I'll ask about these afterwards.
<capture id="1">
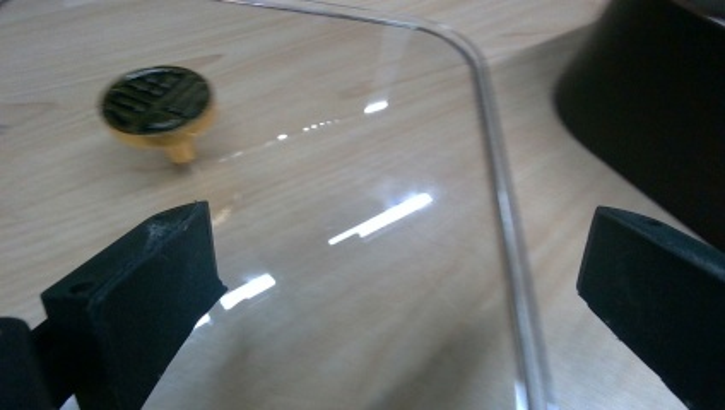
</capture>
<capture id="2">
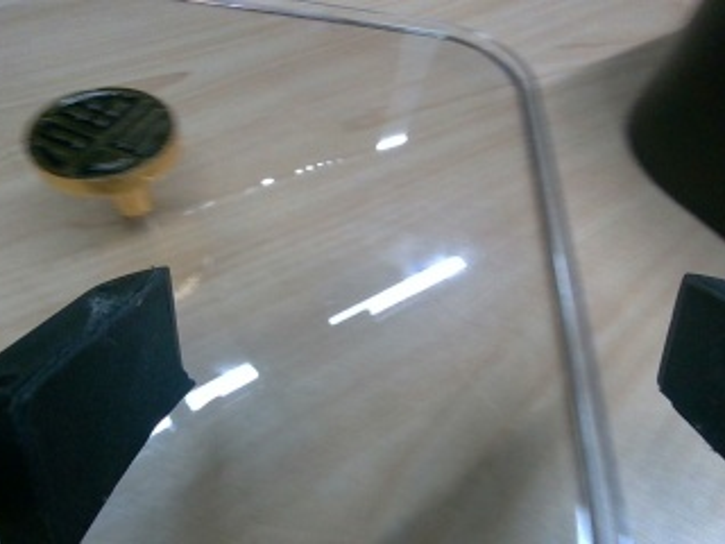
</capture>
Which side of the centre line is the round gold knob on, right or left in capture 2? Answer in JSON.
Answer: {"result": "left"}
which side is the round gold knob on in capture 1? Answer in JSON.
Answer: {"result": "left"}
